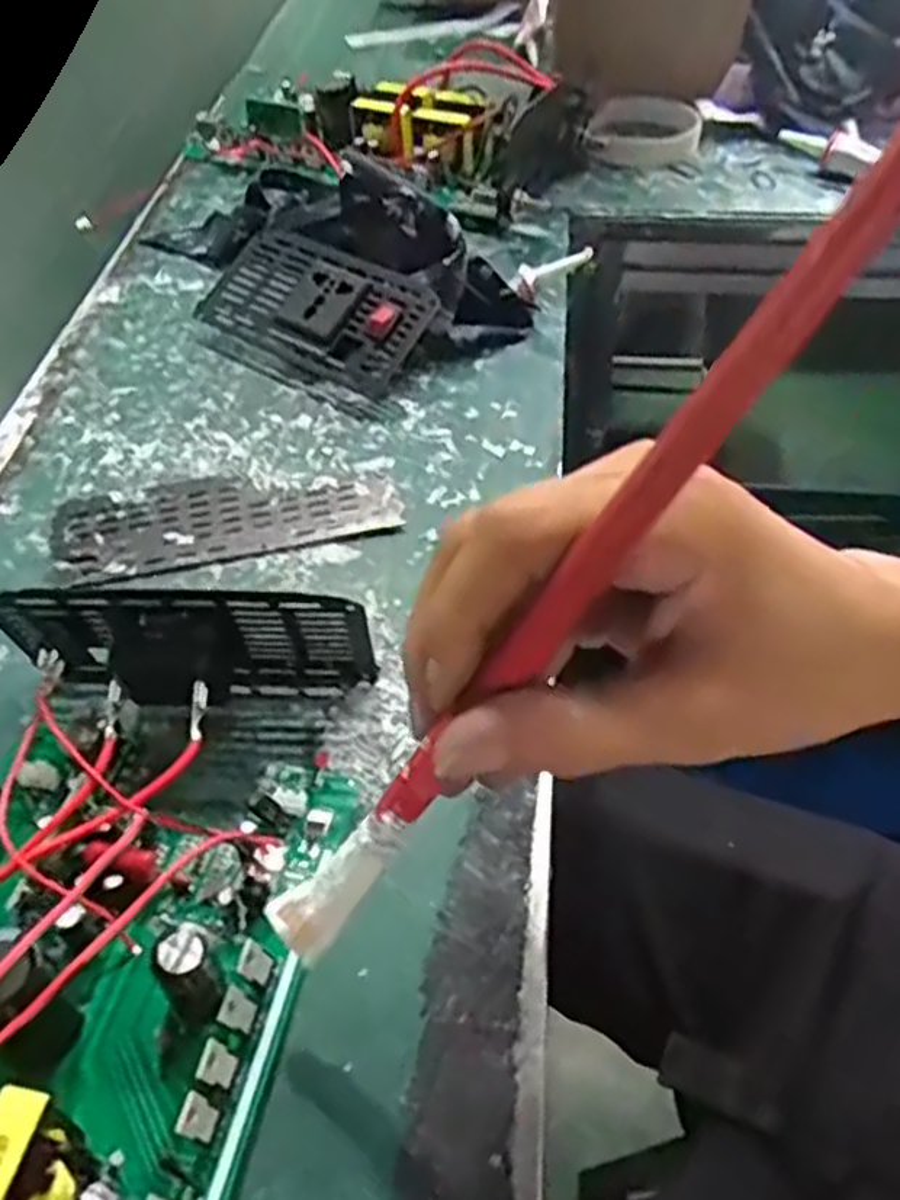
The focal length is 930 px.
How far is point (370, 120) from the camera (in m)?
0.623
